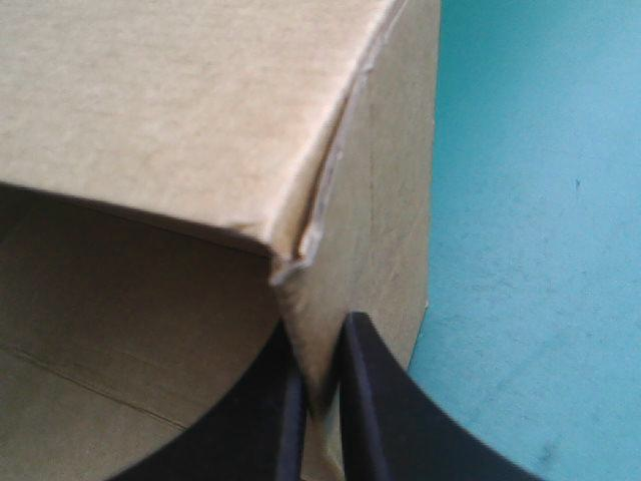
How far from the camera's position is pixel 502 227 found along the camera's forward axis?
0.877 ft

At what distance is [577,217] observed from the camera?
0.859 ft

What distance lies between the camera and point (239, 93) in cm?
8.7

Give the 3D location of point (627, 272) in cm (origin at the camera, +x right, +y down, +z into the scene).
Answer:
(15.0, 2.7, 24.3)

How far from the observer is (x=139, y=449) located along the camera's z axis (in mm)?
214

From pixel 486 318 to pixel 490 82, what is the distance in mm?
157

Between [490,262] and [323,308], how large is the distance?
18.9 cm

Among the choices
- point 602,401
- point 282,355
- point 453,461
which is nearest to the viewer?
point 453,461

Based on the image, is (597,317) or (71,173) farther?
(597,317)

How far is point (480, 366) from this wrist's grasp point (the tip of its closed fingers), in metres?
0.139

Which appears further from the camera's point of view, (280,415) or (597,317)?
(597,317)

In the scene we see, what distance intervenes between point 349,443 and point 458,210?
20.1cm

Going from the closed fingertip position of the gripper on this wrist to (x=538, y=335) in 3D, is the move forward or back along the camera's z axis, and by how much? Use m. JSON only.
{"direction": "forward", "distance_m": 0.113}

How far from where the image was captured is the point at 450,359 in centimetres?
23.8

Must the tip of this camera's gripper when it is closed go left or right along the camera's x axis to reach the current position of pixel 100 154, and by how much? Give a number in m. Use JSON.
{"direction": "left", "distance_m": 0.038}

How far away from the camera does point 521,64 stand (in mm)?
321

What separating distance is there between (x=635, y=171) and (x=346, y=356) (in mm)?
243

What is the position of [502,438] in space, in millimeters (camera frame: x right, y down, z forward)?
(79, 96, 217)

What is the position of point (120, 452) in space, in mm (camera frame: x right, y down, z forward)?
(-86, 101, 215)

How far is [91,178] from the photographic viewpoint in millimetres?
81

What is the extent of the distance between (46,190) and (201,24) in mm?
44

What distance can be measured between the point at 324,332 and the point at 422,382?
0.518 ft

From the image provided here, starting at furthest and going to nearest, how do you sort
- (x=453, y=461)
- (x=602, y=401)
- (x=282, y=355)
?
(x=602, y=401), (x=282, y=355), (x=453, y=461)

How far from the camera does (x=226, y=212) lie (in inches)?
2.83

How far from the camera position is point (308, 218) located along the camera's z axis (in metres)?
0.078

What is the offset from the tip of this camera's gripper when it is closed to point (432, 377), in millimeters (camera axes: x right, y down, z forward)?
(52, 44, 113)

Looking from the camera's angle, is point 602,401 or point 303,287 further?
point 602,401
